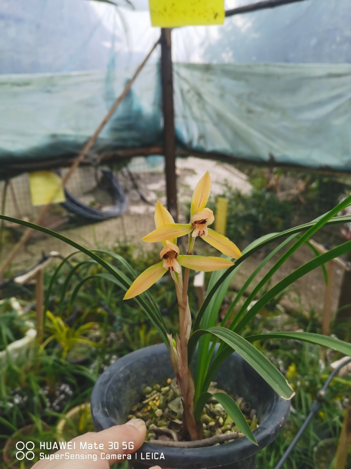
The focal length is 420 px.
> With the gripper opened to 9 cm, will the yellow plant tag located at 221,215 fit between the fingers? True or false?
True
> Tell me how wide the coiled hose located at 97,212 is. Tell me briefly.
Somewhere near 43 cm.
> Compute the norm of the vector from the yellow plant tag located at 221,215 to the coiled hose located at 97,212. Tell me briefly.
I'd say 151 cm.
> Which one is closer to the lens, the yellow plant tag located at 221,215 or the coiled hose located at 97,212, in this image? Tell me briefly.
The yellow plant tag is closest.
